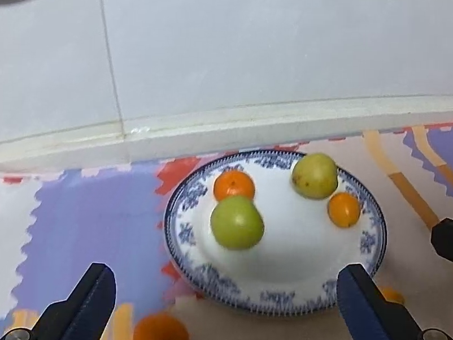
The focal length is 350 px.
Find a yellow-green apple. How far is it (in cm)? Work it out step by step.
Position in the image: (313, 176)
Edges: (291, 176), (337, 176)
Size in the image = 337 − 291 = 46 px
Physical size ≈ 4.7 cm
Distance = focal length × physical size ÷ size in the image = 350 × 4.7 ÷ 46 = 35.8 cm
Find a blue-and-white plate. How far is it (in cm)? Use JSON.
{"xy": [371, 245], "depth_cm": 29.6}
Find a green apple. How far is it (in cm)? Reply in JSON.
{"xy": [237, 223], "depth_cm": 28.9}
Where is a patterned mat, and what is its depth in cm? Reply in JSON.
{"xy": [95, 200], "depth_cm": 36.4}
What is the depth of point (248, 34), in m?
0.350
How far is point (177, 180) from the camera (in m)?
0.387
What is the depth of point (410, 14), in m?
0.357
